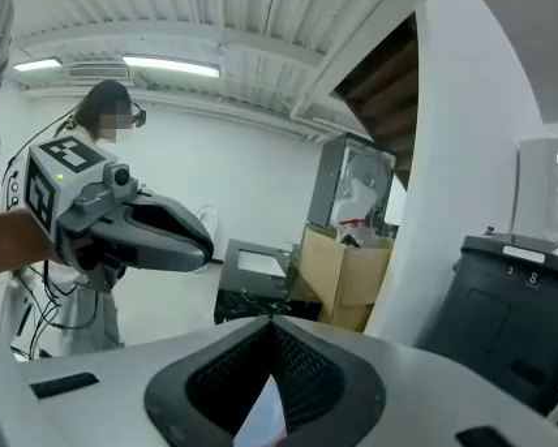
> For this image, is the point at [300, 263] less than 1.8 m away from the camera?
yep
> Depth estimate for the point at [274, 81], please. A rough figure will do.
2.2 m
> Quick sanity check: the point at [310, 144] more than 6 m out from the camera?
nope
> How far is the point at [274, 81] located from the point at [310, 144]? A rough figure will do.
1.3 m
